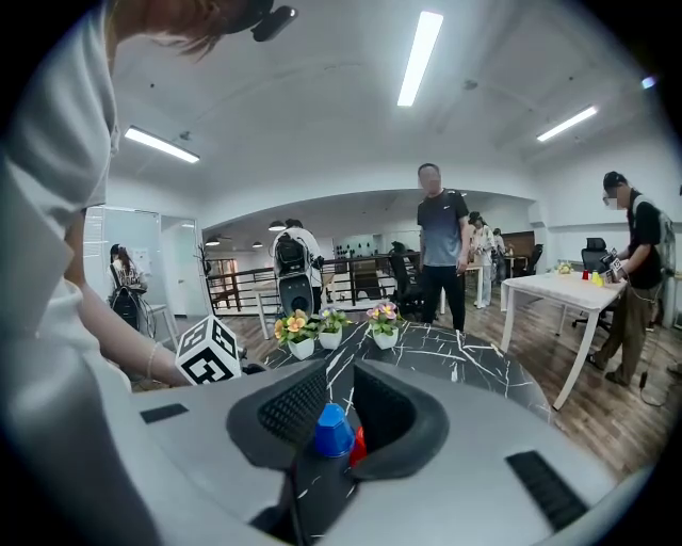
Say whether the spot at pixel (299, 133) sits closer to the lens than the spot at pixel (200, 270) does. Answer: Yes
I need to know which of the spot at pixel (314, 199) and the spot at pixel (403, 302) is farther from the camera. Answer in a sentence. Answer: Of the pair the spot at pixel (314, 199) and the spot at pixel (403, 302), the one farther out is the spot at pixel (314, 199).
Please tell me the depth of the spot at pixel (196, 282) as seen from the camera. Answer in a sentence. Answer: The camera sees the spot at pixel (196, 282) at a depth of 9.3 ft.
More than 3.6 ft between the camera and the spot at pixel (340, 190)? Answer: Yes
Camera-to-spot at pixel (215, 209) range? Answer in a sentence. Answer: The camera is separated from the spot at pixel (215, 209) by 8.9 ft.
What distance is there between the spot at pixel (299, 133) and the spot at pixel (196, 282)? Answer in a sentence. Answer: Measured point to point, the spot at pixel (299, 133) and the spot at pixel (196, 282) are 11.8 ft apart.
